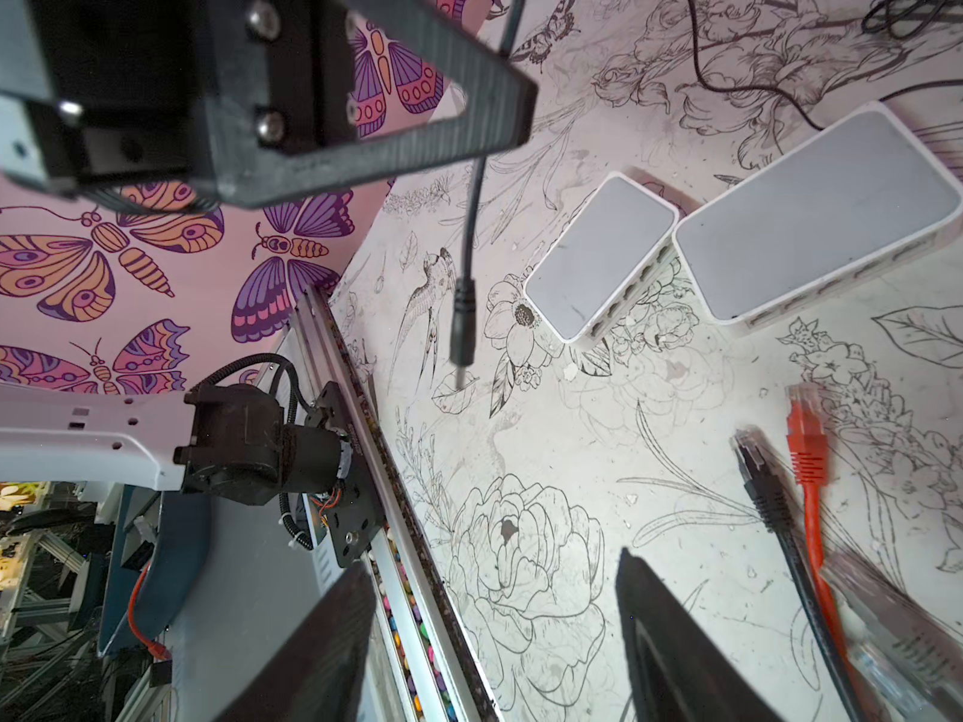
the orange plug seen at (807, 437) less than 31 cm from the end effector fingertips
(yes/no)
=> Yes.
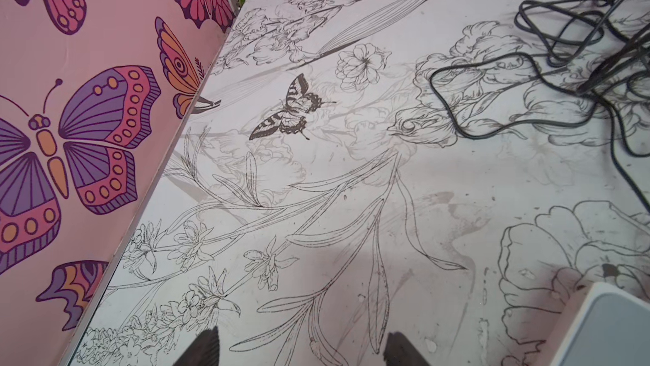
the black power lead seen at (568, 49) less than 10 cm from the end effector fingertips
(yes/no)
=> No.
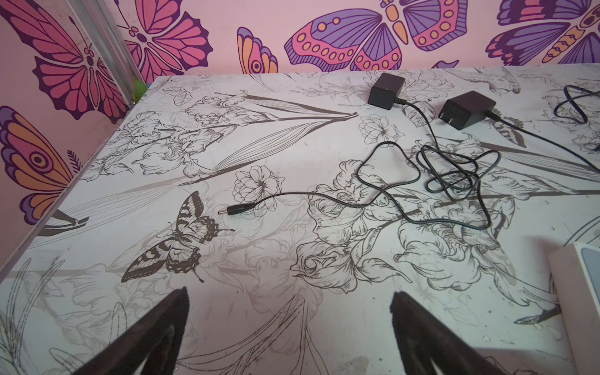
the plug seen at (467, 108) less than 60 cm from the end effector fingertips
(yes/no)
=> Yes.
